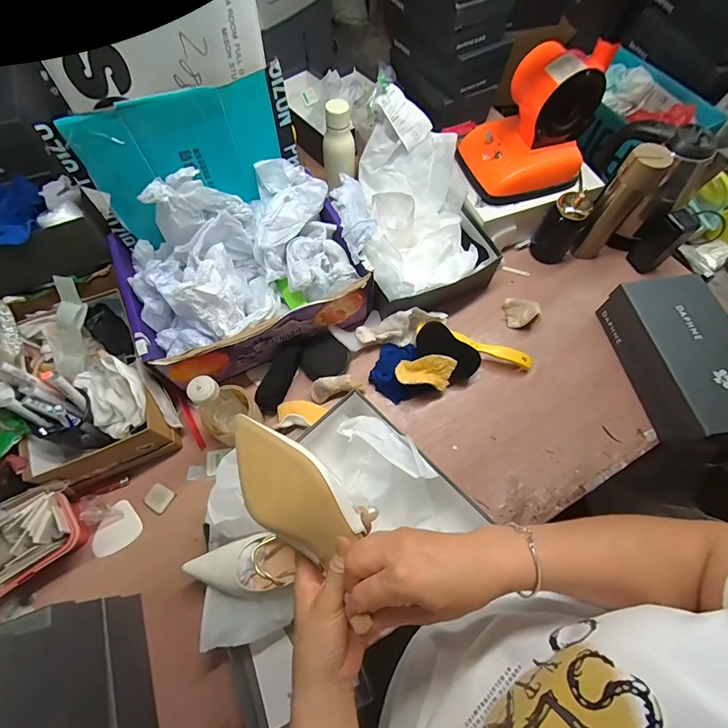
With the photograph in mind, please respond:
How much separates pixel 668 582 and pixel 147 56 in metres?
0.823

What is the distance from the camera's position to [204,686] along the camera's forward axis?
20.62 inches

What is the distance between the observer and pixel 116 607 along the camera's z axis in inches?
20.14

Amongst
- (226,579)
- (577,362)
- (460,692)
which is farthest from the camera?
(577,362)

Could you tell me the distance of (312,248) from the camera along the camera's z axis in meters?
0.691

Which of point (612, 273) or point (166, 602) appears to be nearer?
point (166, 602)

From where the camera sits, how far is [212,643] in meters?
0.506

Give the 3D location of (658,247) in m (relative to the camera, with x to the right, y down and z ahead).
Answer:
(0.618, -0.245, 0.786)

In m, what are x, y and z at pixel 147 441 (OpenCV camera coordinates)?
(-0.357, 0.128, 0.618)

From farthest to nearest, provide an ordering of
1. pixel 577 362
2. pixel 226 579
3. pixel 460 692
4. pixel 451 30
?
pixel 451 30 > pixel 577 362 > pixel 226 579 > pixel 460 692

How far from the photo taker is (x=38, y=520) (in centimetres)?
54.0

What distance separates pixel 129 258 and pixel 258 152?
0.318 metres

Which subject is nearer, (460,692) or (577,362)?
(460,692)

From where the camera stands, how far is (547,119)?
69.4 centimetres

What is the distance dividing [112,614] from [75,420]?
0.301 meters

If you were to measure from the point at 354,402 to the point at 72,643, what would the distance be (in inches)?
18.19

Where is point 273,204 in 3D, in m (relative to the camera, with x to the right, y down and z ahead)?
(-0.161, -0.283, 0.663)

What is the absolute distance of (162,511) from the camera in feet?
2.050

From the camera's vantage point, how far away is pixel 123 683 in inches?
18.82

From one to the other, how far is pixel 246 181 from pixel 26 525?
25.34 inches

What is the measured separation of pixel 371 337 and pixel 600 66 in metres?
0.593

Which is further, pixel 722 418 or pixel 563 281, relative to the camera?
pixel 563 281

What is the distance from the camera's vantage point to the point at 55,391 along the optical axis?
1.904ft
